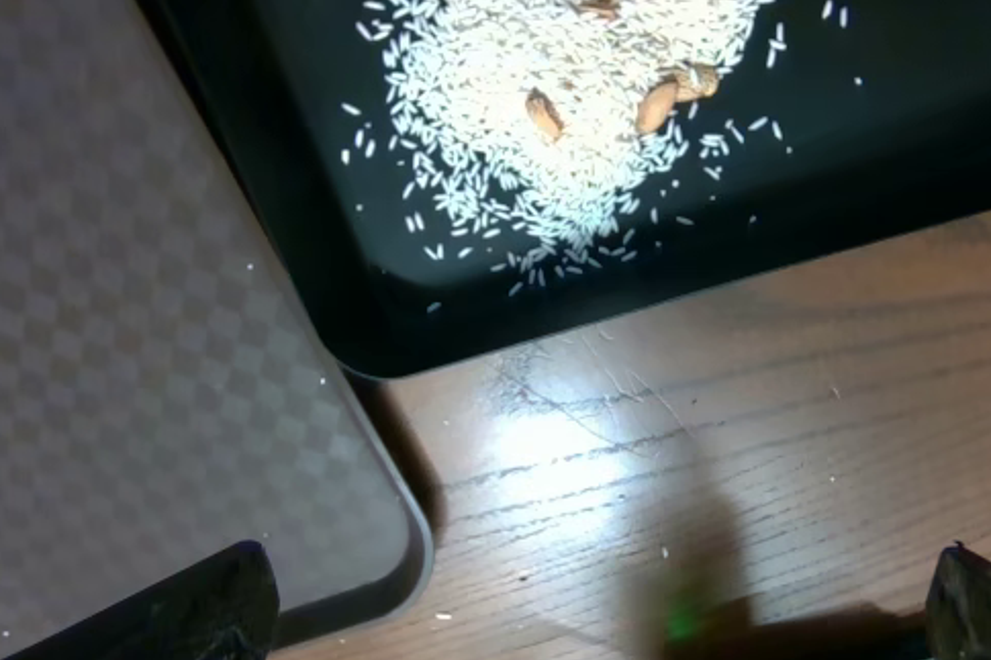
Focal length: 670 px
What left-right shift would put the TCP in line with the black tray located at 977,121? No need to be exact.
Right by 139 mm
How far is the black tray located at 977,121 displaced vertically from the end effector's aim, in the end effector frame? No need to be exact.
Up by 51 mm
Advance the TCP 100 mm along its approach direction: would it remain short of the black tray located at 977,121? Write 1 for yes and 0 for no.
1
